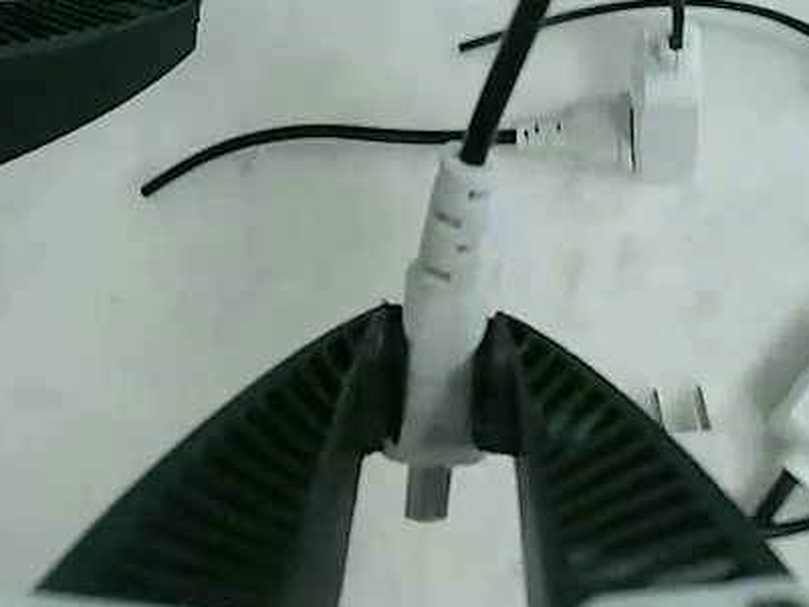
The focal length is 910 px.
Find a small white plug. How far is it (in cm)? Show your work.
Location: (664, 75)
Edges: (632, 101), (699, 101)
Size in the image = 699 − 632 = 67 px
Actual size ≈ 1.9 cm
Distance = focal length × actual size / size in the image = 910 × 1.9 / 67 = 25.8 cm
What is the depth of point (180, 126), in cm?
32.8
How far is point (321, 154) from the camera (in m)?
0.319
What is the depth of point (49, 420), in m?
0.282
